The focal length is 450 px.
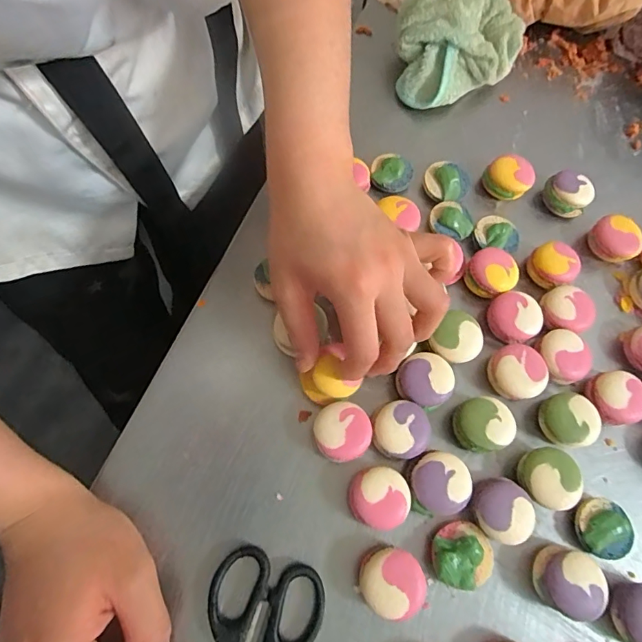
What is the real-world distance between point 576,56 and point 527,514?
45.6 cm

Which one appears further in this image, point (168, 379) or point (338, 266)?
point (168, 379)

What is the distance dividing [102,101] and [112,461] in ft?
0.77

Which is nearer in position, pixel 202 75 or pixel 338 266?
pixel 338 266

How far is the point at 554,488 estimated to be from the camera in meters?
0.29

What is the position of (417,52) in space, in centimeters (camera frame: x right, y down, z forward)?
(8.9, -24.8, 41.9)

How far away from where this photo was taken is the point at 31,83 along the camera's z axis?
10.70 inches

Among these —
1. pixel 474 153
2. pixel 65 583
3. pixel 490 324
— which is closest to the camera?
pixel 65 583

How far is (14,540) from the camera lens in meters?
0.23

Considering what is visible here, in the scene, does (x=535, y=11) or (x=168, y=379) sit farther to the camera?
(x=535, y=11)

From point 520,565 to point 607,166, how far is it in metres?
0.36

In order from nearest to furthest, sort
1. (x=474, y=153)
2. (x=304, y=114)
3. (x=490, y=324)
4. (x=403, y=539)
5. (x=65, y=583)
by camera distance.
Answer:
(x=65, y=583), (x=304, y=114), (x=403, y=539), (x=490, y=324), (x=474, y=153)

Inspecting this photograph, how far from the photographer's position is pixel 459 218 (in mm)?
368

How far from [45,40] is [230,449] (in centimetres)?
23.8

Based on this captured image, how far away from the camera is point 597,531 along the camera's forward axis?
28.6 cm

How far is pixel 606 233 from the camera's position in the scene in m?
0.37

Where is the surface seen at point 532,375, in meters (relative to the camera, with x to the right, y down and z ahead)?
(0.147, 0.038, 0.315)

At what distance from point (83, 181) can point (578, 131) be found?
0.45 meters

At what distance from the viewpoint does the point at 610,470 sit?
1.050 feet

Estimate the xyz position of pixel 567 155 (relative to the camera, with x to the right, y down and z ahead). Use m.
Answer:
(0.231, -0.155, 0.425)

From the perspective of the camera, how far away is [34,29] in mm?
176

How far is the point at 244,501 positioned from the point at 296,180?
202 mm

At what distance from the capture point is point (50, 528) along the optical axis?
23.1cm
